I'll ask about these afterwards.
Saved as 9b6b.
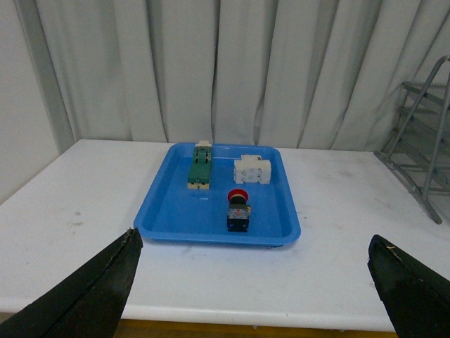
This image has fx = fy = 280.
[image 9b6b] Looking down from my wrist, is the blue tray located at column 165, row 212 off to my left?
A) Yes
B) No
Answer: A
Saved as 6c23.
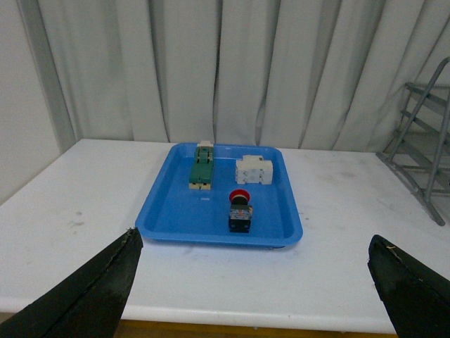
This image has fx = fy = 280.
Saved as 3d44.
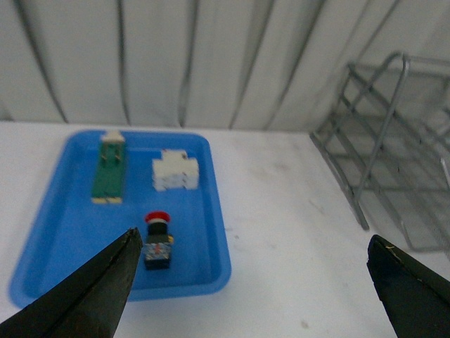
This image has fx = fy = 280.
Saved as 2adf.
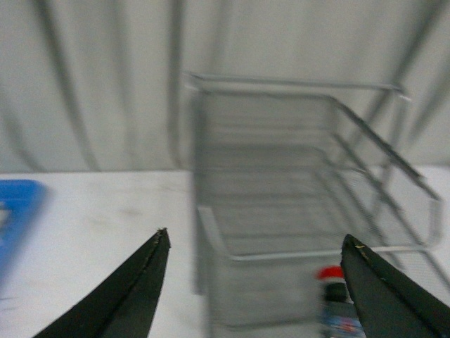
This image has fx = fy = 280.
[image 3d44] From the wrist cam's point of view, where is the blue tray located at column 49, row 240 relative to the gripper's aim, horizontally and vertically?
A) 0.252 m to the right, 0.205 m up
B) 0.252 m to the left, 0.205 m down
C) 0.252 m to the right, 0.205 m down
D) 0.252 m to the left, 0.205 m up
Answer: B
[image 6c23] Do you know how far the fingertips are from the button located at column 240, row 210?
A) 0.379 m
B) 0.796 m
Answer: A
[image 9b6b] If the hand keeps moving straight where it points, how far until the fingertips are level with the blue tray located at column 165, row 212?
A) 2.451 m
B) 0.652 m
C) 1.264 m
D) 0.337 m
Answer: D
